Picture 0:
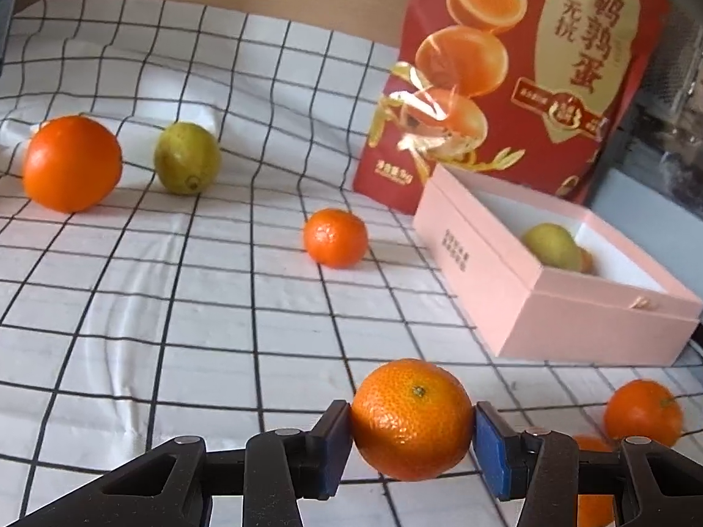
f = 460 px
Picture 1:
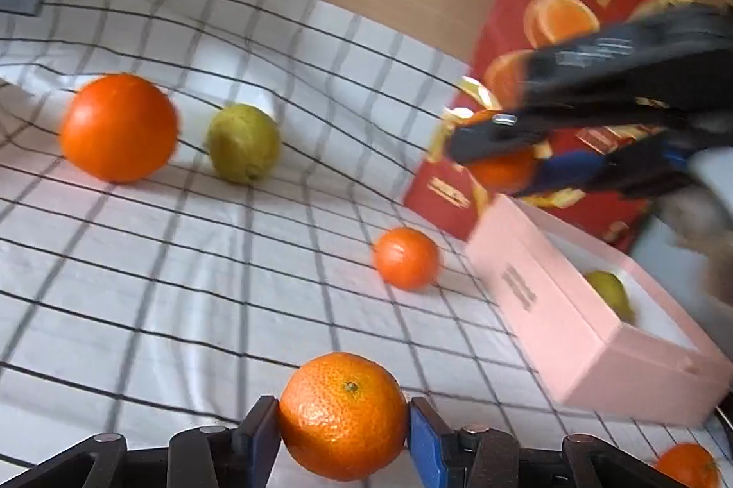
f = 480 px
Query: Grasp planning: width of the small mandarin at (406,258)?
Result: ~2 inches
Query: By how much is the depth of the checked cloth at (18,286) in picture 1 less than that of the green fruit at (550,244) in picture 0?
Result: 7 inches
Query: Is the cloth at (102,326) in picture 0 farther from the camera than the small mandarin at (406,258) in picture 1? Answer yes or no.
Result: no
